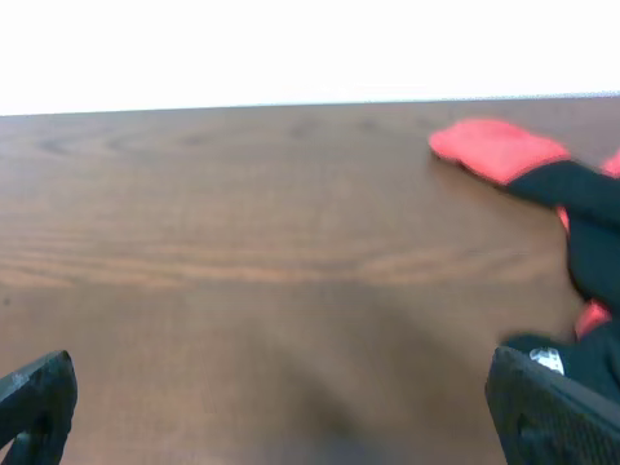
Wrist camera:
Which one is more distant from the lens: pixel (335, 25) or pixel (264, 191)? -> Pixel (335, 25).
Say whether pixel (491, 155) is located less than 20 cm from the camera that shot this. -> No.
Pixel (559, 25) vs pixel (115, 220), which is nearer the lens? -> Pixel (115, 220).
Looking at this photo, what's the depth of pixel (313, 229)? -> 40.0 cm.
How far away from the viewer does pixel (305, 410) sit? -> 27.1 cm.
